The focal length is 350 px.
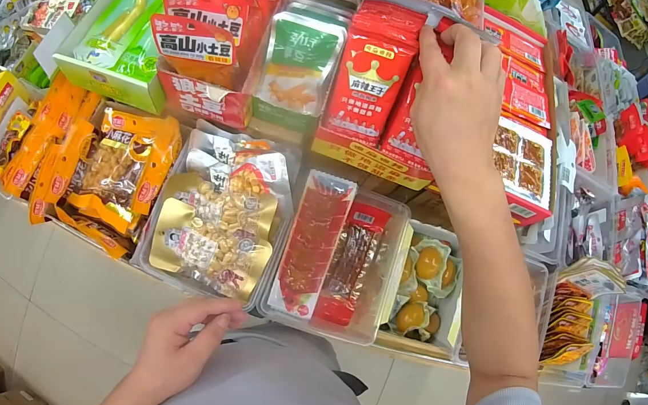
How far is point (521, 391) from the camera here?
0.257 m

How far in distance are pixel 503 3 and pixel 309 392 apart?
22.48 inches

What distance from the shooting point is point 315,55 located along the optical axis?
320 mm

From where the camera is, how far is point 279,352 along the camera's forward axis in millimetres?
415

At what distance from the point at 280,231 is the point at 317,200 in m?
0.061

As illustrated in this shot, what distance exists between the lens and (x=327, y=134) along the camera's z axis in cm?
35.4

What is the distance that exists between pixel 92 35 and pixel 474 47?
16.69 inches

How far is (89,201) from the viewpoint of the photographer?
403mm

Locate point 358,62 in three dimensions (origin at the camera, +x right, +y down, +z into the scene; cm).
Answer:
(3.3, -13.1, 31.1)

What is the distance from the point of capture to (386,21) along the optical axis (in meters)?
0.299

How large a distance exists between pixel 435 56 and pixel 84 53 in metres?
0.390

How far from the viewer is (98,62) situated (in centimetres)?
32.1

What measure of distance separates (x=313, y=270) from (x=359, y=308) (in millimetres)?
126

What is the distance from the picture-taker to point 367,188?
1.683 ft

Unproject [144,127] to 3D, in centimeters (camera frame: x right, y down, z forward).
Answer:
(-24.2, -10.1, 42.3)

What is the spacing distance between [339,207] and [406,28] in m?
0.223

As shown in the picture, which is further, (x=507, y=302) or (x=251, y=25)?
(x=251, y=25)

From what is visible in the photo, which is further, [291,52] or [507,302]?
[291,52]

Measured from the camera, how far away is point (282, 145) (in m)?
0.410

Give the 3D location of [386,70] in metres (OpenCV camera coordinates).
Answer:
(0.060, -0.124, 0.313)
